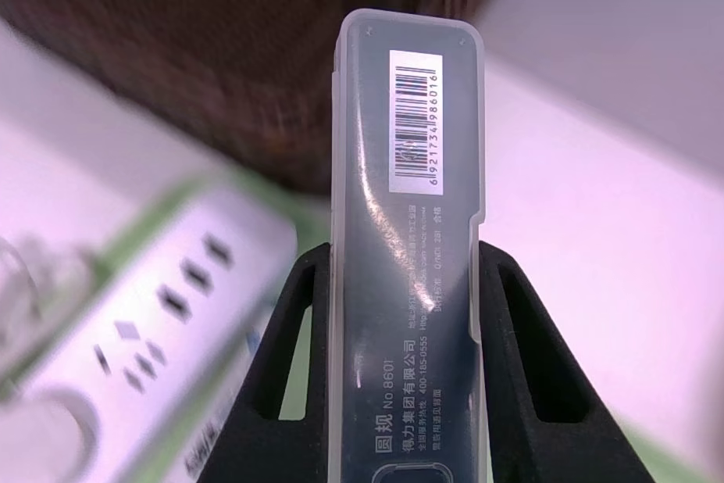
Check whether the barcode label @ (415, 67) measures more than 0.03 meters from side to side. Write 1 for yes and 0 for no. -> 0
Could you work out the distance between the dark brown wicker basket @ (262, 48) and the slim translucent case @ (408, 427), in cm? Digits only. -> 26.9
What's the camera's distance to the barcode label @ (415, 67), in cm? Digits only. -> 12.3
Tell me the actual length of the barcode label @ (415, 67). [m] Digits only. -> 0.034
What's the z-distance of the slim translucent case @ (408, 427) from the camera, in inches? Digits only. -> 4.7
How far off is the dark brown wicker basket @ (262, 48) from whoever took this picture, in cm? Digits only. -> 30.8
